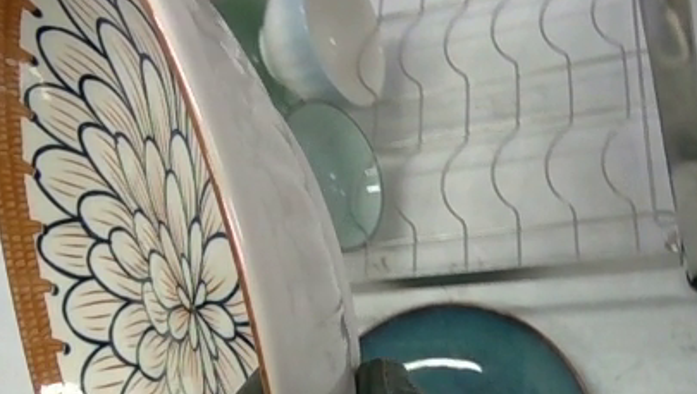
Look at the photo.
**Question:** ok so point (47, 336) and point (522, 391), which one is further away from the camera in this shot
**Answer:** point (522, 391)

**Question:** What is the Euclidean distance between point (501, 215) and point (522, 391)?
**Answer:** 14.2 centimetres

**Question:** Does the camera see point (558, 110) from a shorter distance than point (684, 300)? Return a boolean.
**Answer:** false

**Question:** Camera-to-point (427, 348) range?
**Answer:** 53.5 centimetres

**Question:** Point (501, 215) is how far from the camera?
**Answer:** 57.4 centimetres

